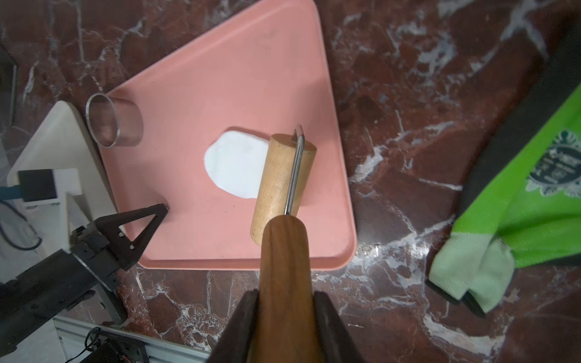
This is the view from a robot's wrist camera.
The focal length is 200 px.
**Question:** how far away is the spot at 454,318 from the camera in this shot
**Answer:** That's 0.202 meters.

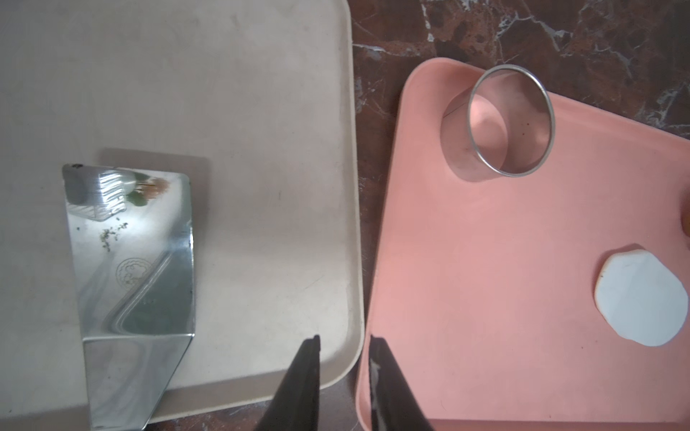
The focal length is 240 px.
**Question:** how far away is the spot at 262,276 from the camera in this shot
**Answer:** That's 0.167 meters.

